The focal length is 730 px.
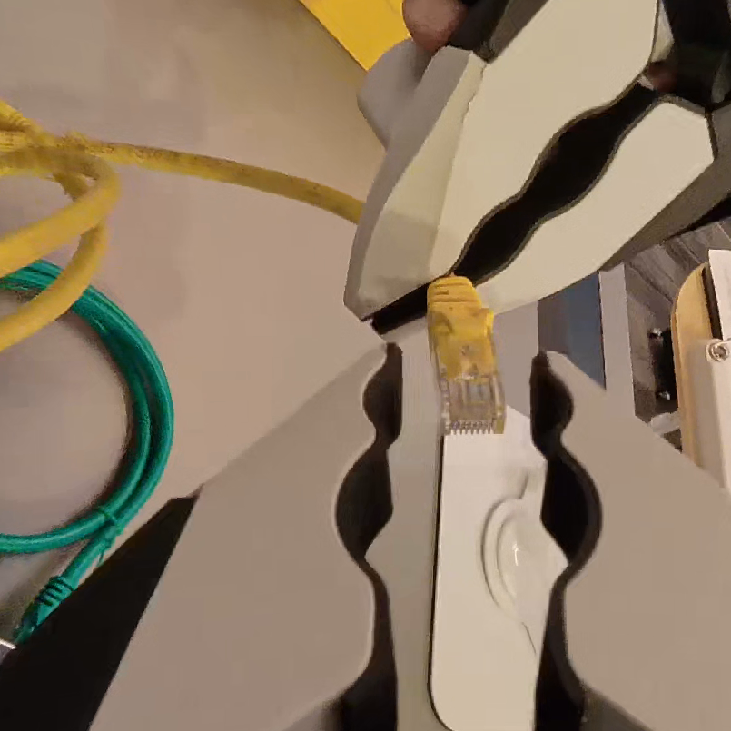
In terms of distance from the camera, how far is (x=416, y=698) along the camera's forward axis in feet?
1.315

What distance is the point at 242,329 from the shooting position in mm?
386

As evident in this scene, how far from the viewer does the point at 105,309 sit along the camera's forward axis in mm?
322

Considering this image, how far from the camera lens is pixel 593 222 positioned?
0.549ft

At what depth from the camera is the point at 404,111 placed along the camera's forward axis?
15.3 centimetres

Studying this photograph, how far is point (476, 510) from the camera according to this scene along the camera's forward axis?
47.8 cm

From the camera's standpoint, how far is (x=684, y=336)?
16.05 inches

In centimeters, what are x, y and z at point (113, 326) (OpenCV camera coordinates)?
(-10.0, -1.3, 32.4)

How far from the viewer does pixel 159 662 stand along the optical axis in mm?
74

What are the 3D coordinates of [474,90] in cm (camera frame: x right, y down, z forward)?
(2.2, -5.0, 14.0)

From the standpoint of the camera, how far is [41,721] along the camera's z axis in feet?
0.227
